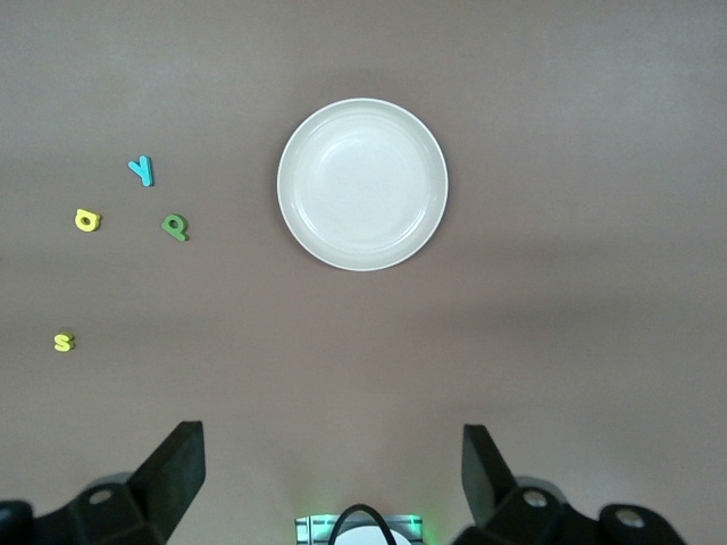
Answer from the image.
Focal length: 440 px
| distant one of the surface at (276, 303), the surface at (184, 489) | surface at (276, 303) |
